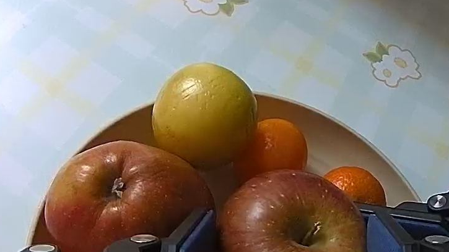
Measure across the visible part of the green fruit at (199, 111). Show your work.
Physical size ≈ 4.4 cm
Edges: (160, 90), (250, 138)
Size in the image = √((250 − 160)² + (138 − 90)²) = 102 px
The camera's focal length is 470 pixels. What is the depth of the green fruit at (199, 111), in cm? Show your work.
Distance from the camera = focal length × physical size / size in the image = 470 × 4.4 / 102 = 20.3 cm
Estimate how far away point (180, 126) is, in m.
0.185
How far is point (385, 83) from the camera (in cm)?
31.5
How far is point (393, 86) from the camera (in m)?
0.316
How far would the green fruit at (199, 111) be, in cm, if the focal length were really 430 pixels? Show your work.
Distance from the camera = focal length × physical size / size in the image = 430 × 4.4 / 102 = 18.5 cm
